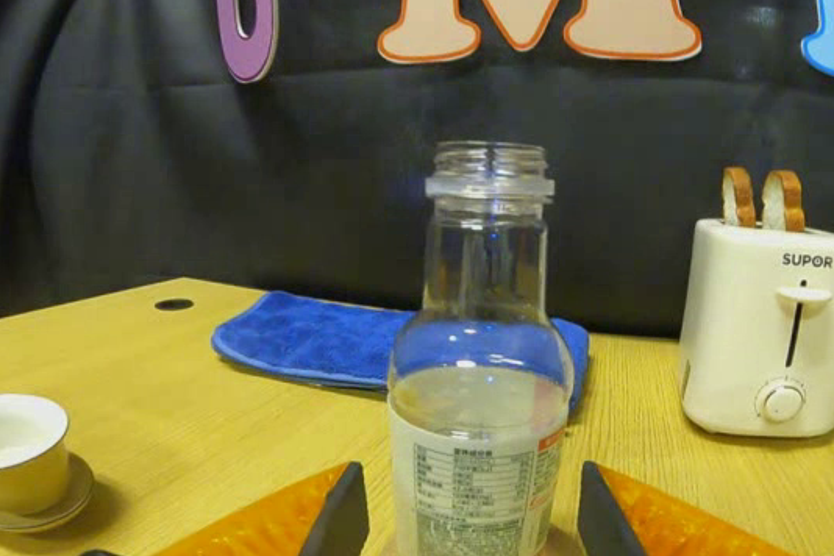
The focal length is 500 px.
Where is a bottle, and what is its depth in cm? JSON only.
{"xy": [480, 366], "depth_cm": 14.1}
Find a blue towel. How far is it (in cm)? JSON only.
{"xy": [300, 338], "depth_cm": 46.3}
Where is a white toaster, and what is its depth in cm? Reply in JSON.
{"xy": [778, 283], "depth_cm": 29.3}
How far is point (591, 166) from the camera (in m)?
0.551
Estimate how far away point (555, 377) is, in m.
0.147
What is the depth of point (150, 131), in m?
0.764
